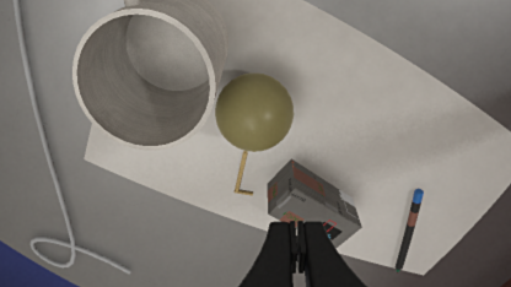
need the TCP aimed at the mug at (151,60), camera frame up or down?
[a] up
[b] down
a
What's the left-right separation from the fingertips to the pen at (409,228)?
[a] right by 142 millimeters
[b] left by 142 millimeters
a
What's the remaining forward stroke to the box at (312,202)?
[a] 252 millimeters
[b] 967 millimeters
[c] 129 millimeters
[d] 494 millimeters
c
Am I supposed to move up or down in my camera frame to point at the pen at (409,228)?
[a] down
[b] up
a
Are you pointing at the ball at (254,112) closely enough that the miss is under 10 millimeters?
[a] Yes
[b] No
b
